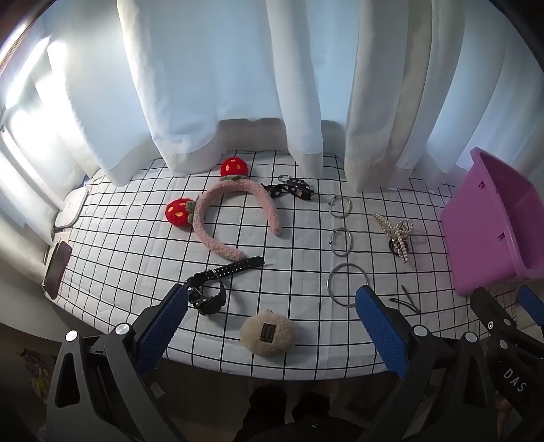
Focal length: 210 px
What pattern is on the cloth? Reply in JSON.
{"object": "cloth", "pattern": "grid"}
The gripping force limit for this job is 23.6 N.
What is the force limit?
The gripping force limit is 23.6 N.
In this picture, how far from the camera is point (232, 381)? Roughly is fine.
~78cm
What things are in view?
A pink headband, two red round items, several dark hair accessories, thin rings, a silvery hairpin, a round beige item and a pink container lie on a cloth near pale curtains.
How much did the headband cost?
Can't tell from the photo.
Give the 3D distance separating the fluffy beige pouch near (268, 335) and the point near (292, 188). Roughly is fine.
~25cm
